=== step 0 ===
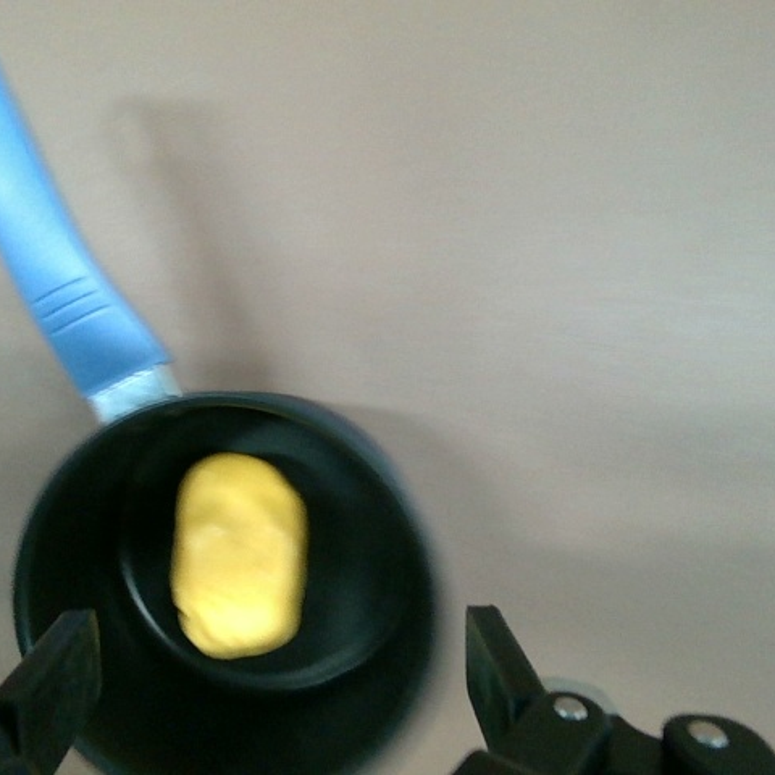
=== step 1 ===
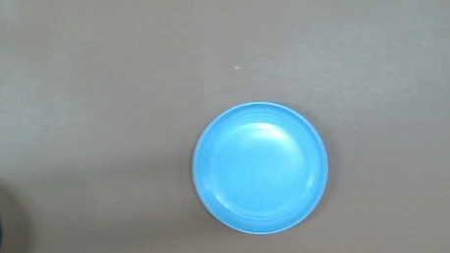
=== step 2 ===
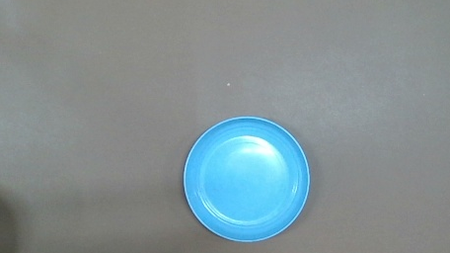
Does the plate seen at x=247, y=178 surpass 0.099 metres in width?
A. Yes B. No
A
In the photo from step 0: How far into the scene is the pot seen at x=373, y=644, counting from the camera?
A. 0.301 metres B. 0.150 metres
A
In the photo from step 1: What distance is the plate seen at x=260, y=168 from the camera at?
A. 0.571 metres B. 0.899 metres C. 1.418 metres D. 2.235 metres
A
